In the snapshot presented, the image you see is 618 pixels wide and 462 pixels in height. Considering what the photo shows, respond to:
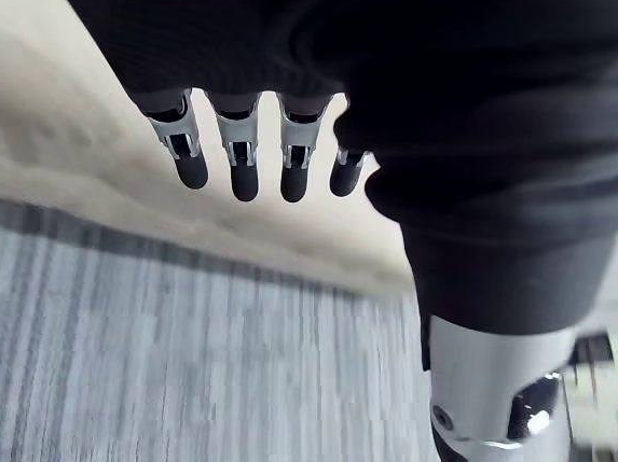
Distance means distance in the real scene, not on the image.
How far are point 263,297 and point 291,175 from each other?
2.380 ft

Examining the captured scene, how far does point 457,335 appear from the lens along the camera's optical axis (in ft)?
0.248

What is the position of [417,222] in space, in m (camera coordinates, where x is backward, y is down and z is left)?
(-0.063, -0.002, -0.021)

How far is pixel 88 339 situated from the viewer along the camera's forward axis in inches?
21.66

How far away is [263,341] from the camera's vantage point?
2.745 feet

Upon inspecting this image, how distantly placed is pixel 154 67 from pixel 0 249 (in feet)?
1.953

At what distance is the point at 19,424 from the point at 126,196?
384mm

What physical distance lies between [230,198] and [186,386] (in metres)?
0.461

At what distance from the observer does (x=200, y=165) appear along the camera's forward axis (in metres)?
0.163

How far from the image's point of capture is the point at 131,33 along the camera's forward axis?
6.2cm

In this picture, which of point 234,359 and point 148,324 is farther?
point 234,359

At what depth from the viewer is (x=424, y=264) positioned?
0.070 meters

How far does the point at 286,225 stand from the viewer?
0.517 meters

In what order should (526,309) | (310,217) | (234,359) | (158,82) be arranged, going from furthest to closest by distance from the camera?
(234,359)
(310,217)
(158,82)
(526,309)

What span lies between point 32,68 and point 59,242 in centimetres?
39.8

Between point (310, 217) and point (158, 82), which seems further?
point (310, 217)

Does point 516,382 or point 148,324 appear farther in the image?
point 148,324

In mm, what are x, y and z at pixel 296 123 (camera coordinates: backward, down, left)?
(-147, -48, 6)

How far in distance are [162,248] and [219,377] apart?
12.44 inches

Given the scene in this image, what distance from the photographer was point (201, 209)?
1.466 ft

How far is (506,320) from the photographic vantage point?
0.218ft

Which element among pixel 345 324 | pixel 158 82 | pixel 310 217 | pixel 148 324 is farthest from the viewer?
pixel 345 324

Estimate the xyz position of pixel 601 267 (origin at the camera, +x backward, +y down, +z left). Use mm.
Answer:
(-61, 7, -54)
